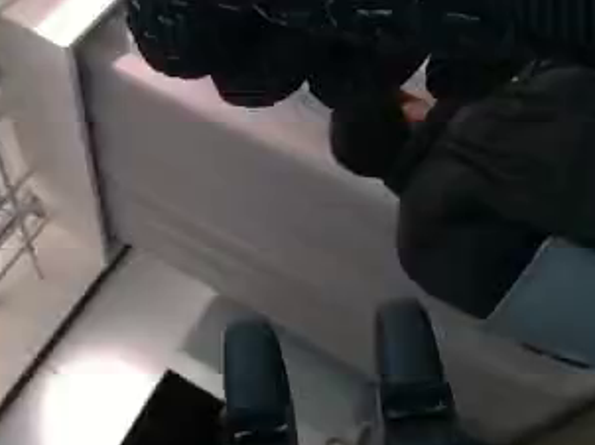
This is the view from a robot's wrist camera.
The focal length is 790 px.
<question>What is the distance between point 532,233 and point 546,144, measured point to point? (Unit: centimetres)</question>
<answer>about 14.9 centimetres</answer>
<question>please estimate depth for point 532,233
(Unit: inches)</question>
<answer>about 52.0 inches</answer>
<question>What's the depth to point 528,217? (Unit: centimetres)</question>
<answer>about 128.4 centimetres</answer>
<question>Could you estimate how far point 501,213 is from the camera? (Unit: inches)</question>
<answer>about 52.1 inches</answer>
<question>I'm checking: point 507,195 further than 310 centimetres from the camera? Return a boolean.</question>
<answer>false</answer>
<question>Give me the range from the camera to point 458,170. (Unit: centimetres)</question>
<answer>about 140.9 centimetres</answer>
